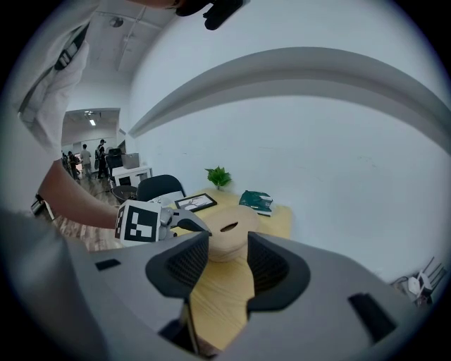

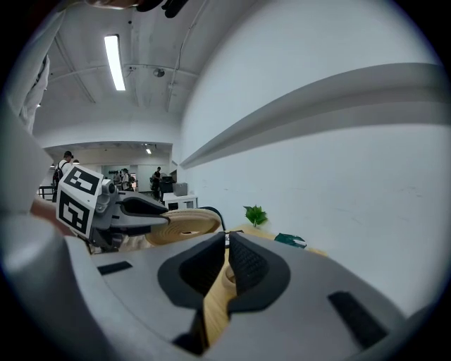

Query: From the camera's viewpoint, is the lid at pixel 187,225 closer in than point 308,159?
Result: yep
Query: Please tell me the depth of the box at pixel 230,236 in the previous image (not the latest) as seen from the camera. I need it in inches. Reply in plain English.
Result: I'd say 11.7in.
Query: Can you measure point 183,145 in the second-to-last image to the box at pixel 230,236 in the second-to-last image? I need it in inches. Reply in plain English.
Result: Somewhere around 36.1in.
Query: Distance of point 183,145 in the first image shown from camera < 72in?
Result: yep
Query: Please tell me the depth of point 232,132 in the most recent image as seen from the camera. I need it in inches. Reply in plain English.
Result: It's about 34.4in away.
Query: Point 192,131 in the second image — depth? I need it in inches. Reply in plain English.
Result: Roughly 66.4in.
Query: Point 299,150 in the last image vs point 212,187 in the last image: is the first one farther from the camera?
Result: nope
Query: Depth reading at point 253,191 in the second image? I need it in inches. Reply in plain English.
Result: Estimated at 31.7in.
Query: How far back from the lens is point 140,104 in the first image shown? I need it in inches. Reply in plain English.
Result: About 45.5in.
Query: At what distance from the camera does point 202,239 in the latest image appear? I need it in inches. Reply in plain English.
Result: 3.6in, roughly.
